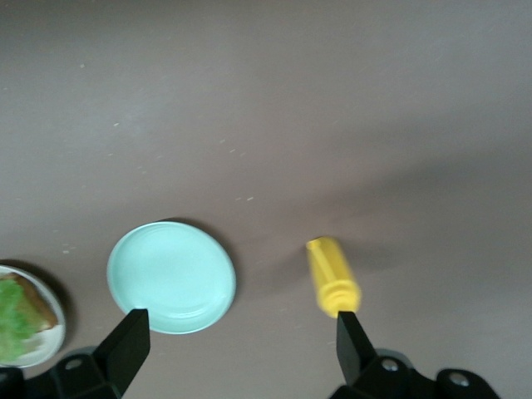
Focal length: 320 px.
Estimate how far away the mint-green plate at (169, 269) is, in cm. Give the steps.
Actual size ~ 20.1 cm
Edge pixels: (118, 242), (225, 312)
Size in the image = sqrt((225 - 118)**2 + (312 - 242)**2) = 128 px
Depth = focal length * actual size / size in the image = 320 * 20.1 / 128 = 50.2 cm
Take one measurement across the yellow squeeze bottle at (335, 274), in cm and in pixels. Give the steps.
Actual size ~ 4.8 cm
Edge pixels: (313, 282), (349, 270)
Size in the image = sqrt((349 - 313)**2 + (282 - 270)**2) = 38 px
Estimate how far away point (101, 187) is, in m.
0.495
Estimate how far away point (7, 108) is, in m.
0.466
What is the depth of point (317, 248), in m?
0.477
